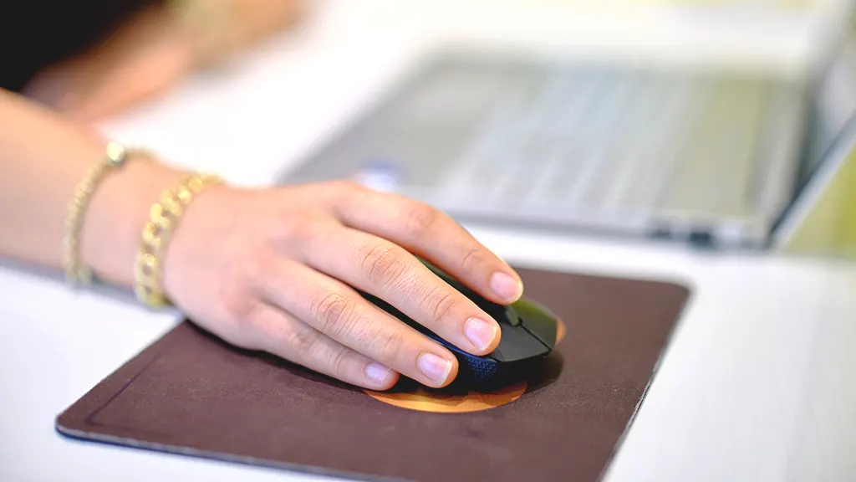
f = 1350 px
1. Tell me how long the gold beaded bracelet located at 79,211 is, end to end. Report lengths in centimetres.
6.7 centimetres.
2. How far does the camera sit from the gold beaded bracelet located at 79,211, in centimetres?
63.5 centimetres.
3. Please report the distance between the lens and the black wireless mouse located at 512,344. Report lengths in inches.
21.2 inches.
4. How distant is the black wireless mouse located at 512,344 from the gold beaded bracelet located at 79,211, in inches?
8.9 inches.
